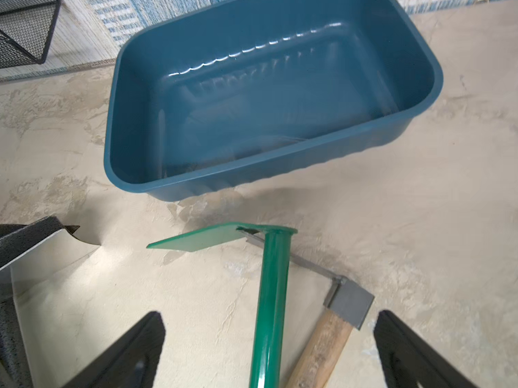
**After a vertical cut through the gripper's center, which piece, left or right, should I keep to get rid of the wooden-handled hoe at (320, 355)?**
left

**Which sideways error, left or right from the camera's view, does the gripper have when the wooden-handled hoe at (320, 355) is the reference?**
left

